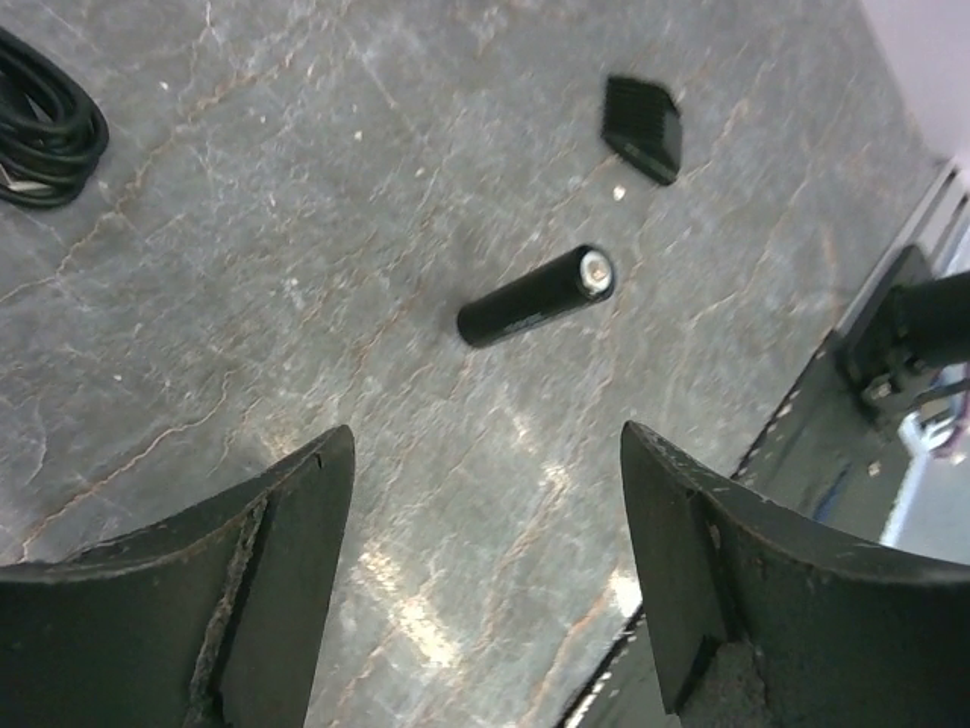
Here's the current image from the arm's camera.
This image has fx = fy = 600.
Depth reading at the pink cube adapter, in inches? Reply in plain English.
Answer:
I don't see the pink cube adapter anywhere in the frame.
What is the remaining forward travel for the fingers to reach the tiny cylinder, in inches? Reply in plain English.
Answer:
It's 2.2 inches.
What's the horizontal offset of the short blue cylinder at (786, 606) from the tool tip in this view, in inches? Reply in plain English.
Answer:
There isn't a short blue cylinder in this view.
